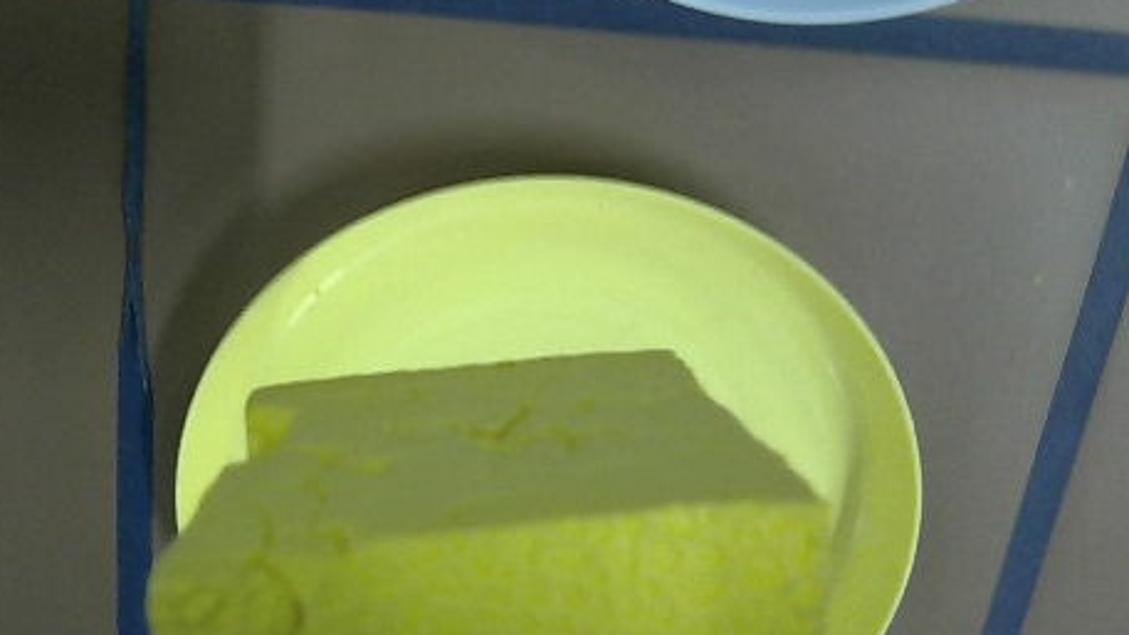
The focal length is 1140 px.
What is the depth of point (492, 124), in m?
0.285
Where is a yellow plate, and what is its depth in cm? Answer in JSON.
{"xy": [532, 263], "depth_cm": 29.4}
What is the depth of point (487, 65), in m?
0.280
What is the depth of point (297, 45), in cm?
28.0
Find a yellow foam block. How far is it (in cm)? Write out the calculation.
Pixel: (492, 609)
Opposite edges: (151, 604), (821, 604)
Size in pixels = 821 - 151 = 670 px
Real size ≈ 6.4 cm
Distance from the camera = focal length * real size / size in pixels = 1140 * 6.4 / 670 = 10.9 cm
